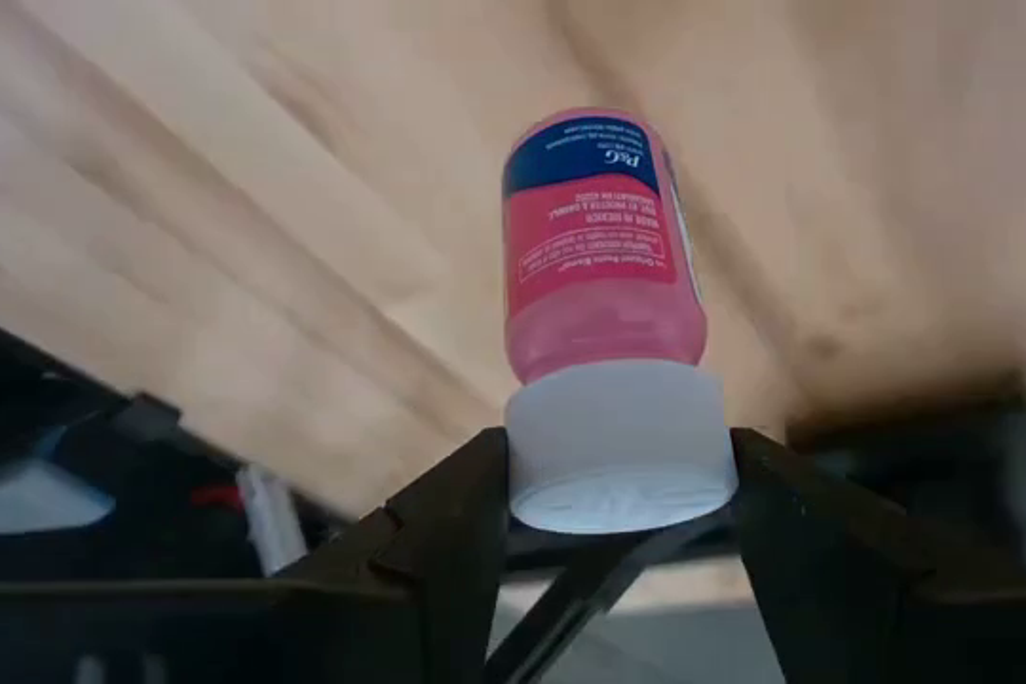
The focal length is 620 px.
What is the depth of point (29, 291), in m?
0.29
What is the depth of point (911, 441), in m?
0.24
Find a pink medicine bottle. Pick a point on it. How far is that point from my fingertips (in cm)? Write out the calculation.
Where the fingertips would meet: at (628, 451), depth ≈ 10.9 cm
Pink medicine bottle: at (620, 447), depth ≈ 8.7 cm
Forward = object depth - fingertip depth = 8.7 - 10.9 = -2.2 cm
Right of the fingertips ≈ -0.3 cm
Down from the fingertips ≈ -0.4 cm
Total distance = √(forward² + right² + down²) = √((-2.2)² + (-0.3)² + (-0.4)²) = 2.3 cm
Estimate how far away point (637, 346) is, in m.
0.10
